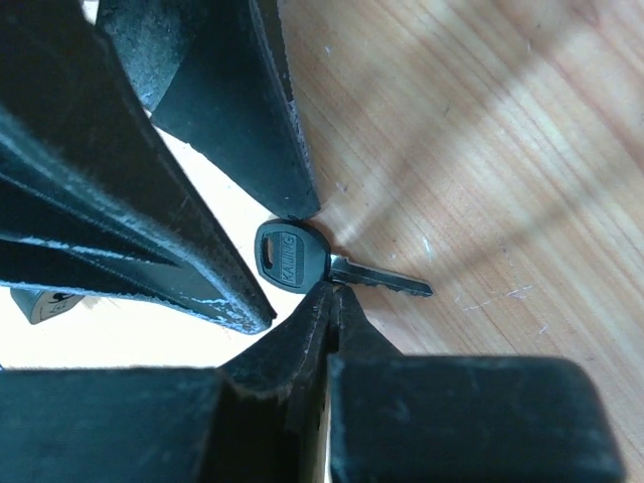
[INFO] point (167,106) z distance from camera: 12.5 centimeters
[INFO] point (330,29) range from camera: 12.4 centimeters
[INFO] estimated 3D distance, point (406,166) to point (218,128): 5.5 centimeters
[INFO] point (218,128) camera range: 12.5 centimeters
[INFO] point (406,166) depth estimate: 12.7 centimeters
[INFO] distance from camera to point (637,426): 11.9 centimeters
